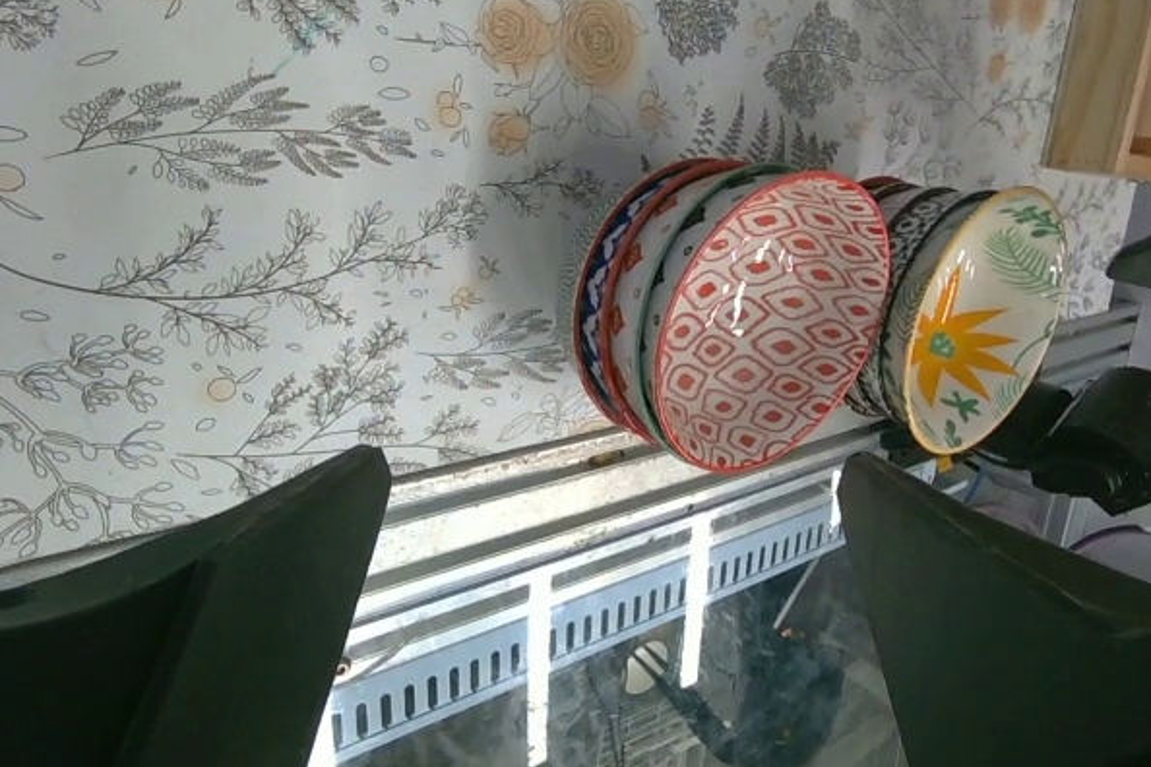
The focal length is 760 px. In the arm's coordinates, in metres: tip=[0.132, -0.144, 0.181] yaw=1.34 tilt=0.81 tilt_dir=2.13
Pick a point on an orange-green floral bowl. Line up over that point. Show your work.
Orange-green floral bowl: at (979, 297)
Going straight down, the gripper lands at: (335, 256)
Gap right in the picture ≈ 0.286 m
Gap up in the picture ≈ -0.043 m
Picture right, in the arm's axes = (cos(yaw), sin(yaw)) = (cos(1.34), sin(1.34)) = (0.229, 0.973)
Picture up, in the arm's axes = (-sin(yaw), cos(yaw)) = (-0.973, 0.229)
Move = gap right * picture right + gap up * picture up = 0.286 * (0.229, 0.973) + (-0.043) * (-0.973, 0.229) = (0.107, 0.268) m
New position = tip + move = (0.132, -0.144) + (0.107, 0.268) = (0.239, 0.124) m
Distance to move = sqrt(0.107^2 + 0.268^2) = 0.289 m
Already lined up (within 0.02 m)? 0.289 >= 0.02, so no
